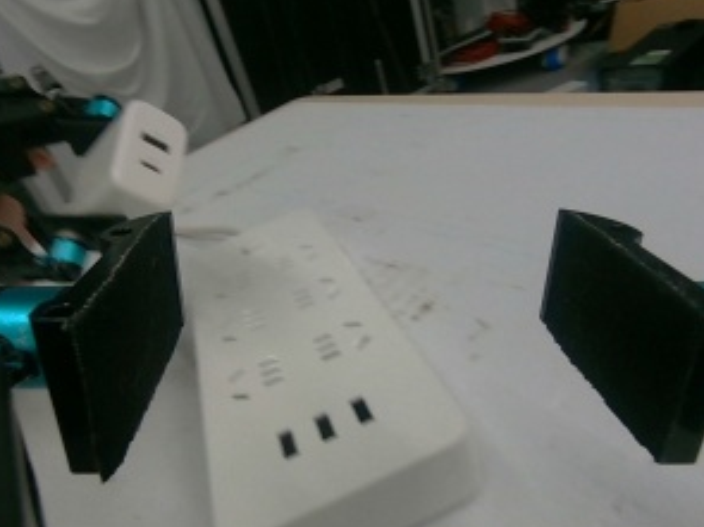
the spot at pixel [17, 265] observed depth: 198 millimetres
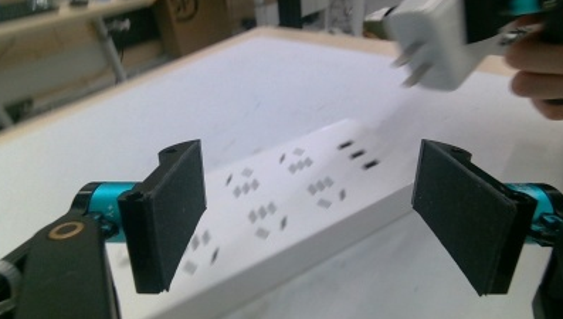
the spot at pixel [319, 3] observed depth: 2492 millimetres
